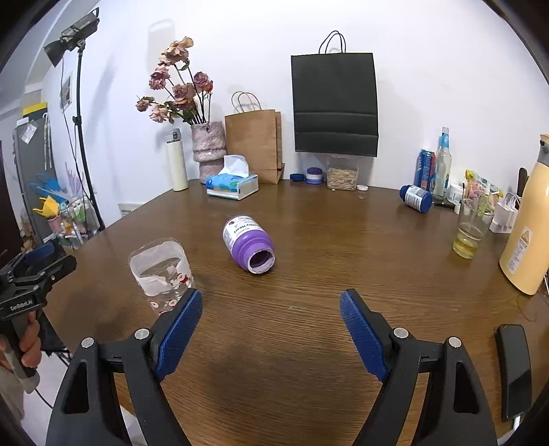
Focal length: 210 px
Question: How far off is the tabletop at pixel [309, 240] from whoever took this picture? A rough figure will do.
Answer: The tabletop at pixel [309, 240] sits about 39 cm away.

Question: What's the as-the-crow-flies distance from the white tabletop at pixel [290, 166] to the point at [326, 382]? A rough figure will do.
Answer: I don't see any white tabletop in this image.

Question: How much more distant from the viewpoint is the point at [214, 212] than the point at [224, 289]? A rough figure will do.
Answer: Approximately 24 cm.

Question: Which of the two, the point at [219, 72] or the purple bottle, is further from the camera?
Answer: My answer is the point at [219, 72].

